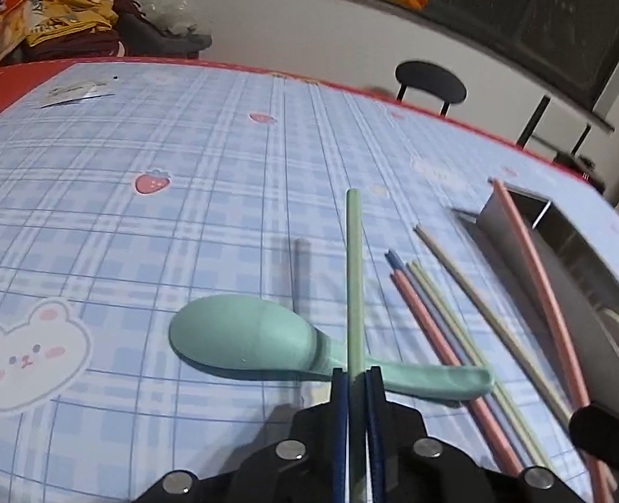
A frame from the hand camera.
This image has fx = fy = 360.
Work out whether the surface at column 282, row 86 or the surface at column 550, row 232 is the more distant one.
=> The surface at column 282, row 86.
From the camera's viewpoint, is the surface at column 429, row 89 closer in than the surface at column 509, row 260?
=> Nope.
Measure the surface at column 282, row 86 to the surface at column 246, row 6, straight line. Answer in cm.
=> 82 cm.
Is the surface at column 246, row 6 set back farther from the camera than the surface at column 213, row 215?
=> Yep.
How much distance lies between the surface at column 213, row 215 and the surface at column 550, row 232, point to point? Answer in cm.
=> 31 cm.
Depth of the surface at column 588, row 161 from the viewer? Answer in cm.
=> 115 cm.
